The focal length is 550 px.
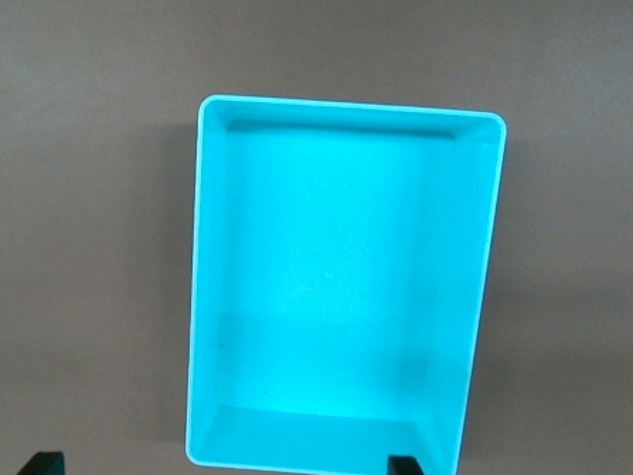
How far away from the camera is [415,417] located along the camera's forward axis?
0.57 m

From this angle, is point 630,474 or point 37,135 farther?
point 630,474

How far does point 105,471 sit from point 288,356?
247mm

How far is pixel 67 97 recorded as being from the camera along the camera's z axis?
52.5 centimetres

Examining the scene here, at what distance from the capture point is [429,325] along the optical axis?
559 millimetres

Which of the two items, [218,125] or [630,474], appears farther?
[630,474]

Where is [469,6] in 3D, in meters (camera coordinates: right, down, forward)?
(0.140, -0.212, 0.529)

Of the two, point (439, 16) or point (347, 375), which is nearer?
point (439, 16)

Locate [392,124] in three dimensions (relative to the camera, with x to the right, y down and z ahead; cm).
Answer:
(6.7, -10.0, 50.0)

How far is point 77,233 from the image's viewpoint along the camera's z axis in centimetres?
54.2

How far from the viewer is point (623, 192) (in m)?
0.56

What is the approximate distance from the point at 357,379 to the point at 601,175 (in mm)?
309

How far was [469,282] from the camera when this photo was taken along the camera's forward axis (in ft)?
1.57

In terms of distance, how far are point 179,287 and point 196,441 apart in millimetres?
157

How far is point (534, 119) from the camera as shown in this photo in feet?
1.79

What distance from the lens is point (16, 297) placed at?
548 mm

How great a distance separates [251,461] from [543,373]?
313mm
